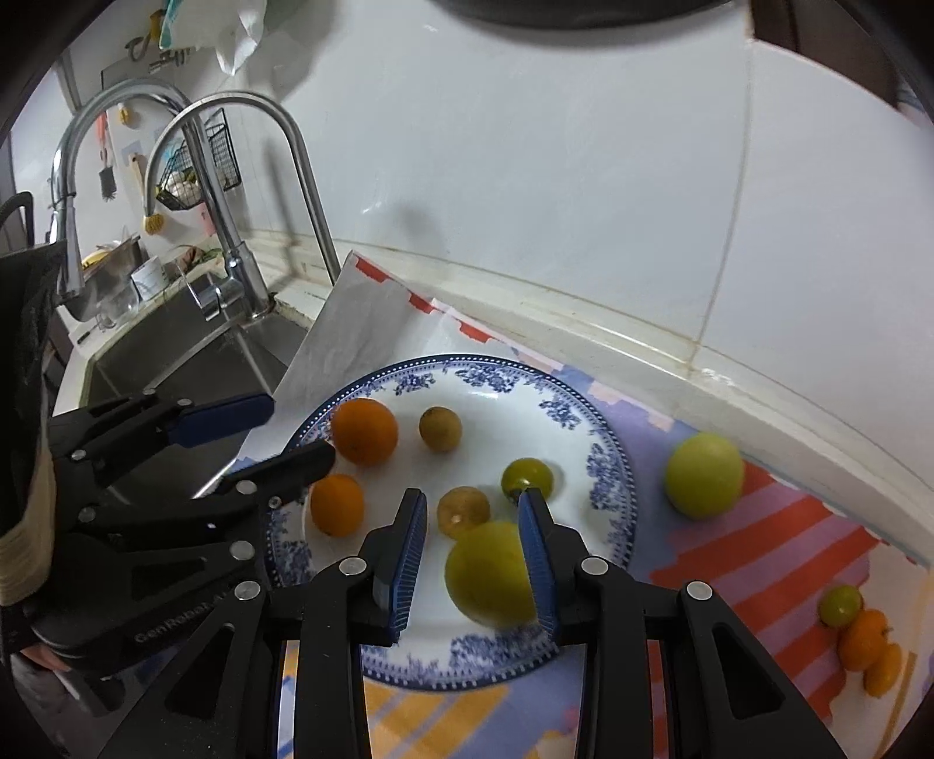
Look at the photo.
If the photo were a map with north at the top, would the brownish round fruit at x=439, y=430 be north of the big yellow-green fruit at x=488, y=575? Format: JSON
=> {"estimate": "yes"}
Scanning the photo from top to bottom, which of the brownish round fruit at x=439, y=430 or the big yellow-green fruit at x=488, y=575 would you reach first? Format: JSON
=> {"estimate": "the brownish round fruit"}
